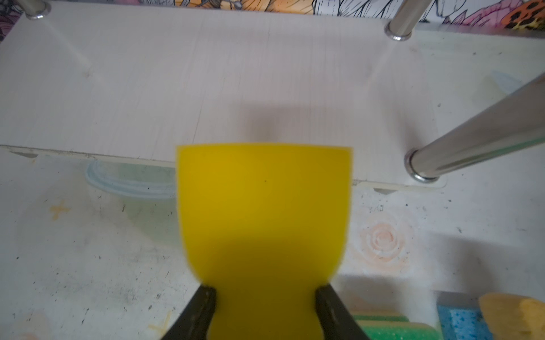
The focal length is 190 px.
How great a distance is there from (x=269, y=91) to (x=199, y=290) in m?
0.18

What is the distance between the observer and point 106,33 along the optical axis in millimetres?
237

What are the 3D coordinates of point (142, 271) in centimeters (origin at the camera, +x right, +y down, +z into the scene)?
(-13.4, 11.0, 20.8)

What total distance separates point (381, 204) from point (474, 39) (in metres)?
0.32

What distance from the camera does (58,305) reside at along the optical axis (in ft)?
0.65

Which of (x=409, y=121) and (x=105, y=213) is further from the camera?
(x=105, y=213)

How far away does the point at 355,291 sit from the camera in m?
0.20

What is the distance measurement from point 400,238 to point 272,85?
0.21 meters

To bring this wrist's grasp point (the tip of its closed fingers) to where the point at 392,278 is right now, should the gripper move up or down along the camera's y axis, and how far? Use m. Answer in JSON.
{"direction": "down", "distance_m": 0.062}

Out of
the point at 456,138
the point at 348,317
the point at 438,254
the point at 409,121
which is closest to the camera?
the point at 348,317

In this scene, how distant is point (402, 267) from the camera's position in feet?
0.67

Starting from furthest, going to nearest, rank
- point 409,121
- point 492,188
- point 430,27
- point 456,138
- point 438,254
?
point 430,27, point 492,188, point 438,254, point 409,121, point 456,138

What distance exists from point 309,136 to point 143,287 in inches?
8.95

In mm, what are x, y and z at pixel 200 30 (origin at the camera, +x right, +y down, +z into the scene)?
(-80, -153, 235)

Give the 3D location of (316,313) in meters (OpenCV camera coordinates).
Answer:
(0.021, 0.057, 0.078)

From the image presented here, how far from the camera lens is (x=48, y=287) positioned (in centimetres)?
20.5

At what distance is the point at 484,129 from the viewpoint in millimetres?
117

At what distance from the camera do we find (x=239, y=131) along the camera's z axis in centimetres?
18.7

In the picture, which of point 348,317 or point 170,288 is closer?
point 348,317

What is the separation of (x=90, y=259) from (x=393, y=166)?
0.33 m

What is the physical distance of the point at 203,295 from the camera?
74 mm

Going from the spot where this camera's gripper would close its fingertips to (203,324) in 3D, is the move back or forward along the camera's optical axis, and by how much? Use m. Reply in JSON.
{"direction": "back", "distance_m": 0.025}

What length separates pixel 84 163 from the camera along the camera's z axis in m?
0.25

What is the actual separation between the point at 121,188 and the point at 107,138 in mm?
78

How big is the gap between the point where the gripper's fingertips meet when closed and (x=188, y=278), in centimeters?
15.1

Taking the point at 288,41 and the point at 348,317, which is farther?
the point at 288,41

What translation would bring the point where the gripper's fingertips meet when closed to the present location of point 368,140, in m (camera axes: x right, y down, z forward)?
(0.098, -0.072, 0.087)
